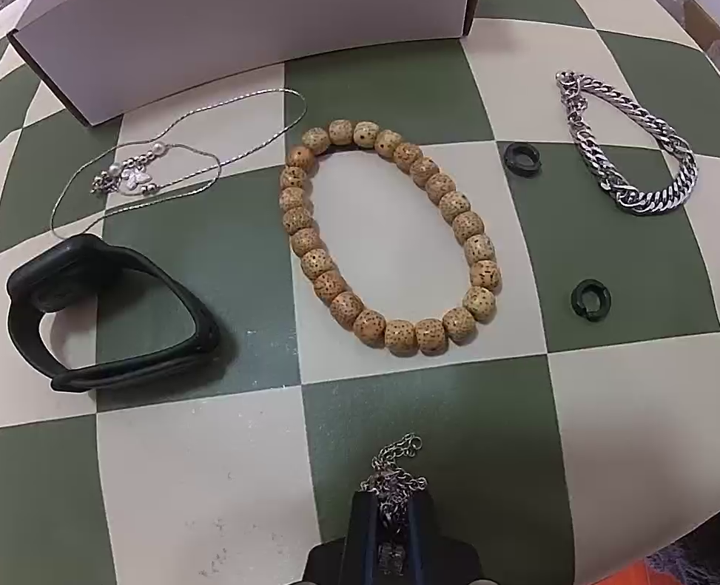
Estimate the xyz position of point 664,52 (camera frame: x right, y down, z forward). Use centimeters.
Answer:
(14.8, -13.4, 17.1)

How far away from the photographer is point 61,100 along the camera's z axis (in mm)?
152

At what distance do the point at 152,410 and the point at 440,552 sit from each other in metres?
0.097

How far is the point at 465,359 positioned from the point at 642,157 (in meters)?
0.111

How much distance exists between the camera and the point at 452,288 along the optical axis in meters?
0.134

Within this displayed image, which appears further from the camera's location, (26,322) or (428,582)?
(26,322)

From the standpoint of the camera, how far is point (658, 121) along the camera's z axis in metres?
0.150

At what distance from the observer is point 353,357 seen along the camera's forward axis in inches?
5.09

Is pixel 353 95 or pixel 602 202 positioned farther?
pixel 353 95

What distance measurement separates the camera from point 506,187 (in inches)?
5.70

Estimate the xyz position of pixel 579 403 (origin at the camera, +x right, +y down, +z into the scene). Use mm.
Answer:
(65, 31, 120)

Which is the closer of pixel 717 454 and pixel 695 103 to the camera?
pixel 717 454

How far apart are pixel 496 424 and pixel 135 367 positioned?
0.344 ft

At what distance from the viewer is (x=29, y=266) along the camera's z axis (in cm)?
11.4

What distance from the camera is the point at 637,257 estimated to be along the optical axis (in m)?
0.134

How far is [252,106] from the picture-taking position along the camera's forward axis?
0.542ft

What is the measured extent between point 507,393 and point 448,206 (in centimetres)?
6.0

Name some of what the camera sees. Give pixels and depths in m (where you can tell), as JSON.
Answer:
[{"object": "thin silver necklace", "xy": [163, 169]}, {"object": "black wristband", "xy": [104, 321], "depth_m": 0.140}, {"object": "wooden bead bracelet", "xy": [485, 269]}, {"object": "open white box", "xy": [267, 10], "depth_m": 0.145}, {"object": "heavy silver chain bracelet", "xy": [644, 199]}]
